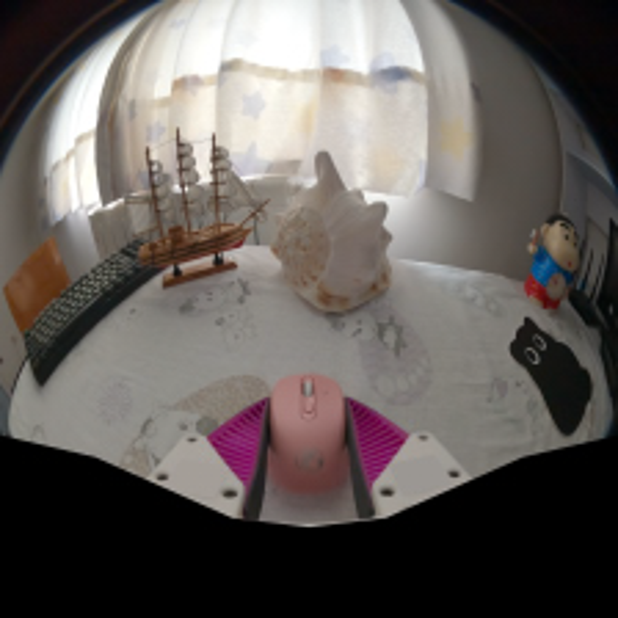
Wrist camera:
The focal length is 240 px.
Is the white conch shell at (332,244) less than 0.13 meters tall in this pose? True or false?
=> false
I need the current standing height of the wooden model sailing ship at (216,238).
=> about 0.201 meters
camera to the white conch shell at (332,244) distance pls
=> about 0.284 meters
